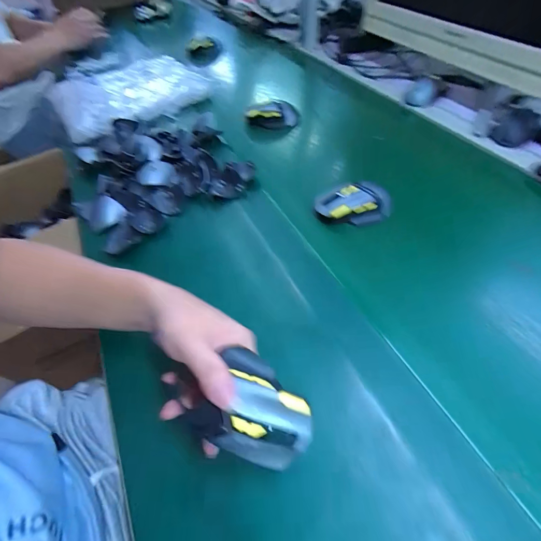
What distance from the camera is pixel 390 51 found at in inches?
29.46

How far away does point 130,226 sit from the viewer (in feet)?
1.52

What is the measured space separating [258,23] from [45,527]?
1.55m

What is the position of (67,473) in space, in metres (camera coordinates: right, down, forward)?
(-0.227, 0.227, 0.333)

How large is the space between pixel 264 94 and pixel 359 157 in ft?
1.06

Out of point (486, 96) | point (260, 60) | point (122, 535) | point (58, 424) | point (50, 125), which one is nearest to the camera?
point (122, 535)

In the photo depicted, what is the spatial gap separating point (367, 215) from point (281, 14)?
1.06 metres

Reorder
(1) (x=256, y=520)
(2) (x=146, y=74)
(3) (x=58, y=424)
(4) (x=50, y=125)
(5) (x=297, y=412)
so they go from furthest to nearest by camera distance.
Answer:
1. (4) (x=50, y=125)
2. (2) (x=146, y=74)
3. (3) (x=58, y=424)
4. (1) (x=256, y=520)
5. (5) (x=297, y=412)

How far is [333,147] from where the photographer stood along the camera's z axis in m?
0.68

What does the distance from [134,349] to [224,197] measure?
0.28 m

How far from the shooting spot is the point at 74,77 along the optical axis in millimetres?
723

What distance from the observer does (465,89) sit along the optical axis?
2.121 ft

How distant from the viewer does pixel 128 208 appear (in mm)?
495

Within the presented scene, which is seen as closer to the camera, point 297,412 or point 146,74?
point 297,412

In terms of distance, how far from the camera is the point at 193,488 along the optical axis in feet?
0.90

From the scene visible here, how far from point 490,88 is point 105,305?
82.9 cm

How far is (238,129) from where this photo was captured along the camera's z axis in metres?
0.66

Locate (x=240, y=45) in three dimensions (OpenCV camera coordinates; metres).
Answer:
(-0.105, -0.782, 1.036)

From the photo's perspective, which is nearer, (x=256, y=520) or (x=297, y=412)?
(x=297, y=412)

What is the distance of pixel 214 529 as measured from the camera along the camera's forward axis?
0.26 meters

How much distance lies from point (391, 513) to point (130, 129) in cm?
71.1

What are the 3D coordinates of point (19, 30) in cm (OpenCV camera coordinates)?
(-95.2, -91.1, 113.1)

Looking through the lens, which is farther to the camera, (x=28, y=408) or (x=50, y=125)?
(x=50, y=125)
